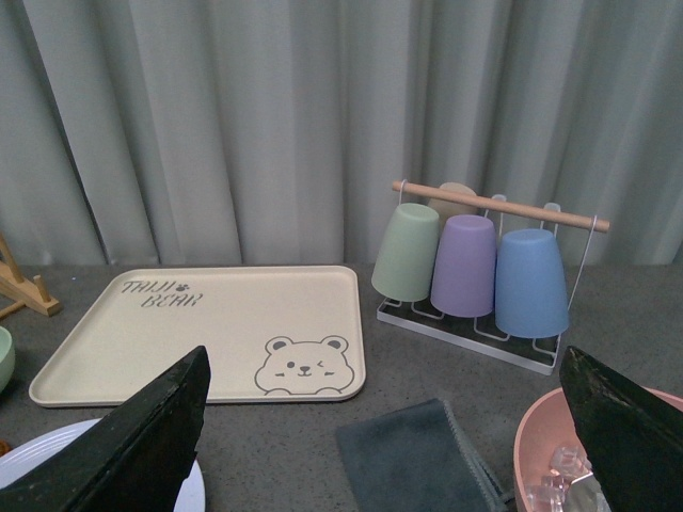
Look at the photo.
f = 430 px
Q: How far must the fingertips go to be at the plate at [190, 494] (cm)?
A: 32 cm
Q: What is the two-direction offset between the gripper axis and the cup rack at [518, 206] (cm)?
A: right 19 cm / down 12 cm
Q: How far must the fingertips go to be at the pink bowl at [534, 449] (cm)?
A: 31 cm
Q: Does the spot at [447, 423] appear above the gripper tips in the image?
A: no
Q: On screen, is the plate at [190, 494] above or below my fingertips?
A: below
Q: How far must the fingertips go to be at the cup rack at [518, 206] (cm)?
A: 45 cm
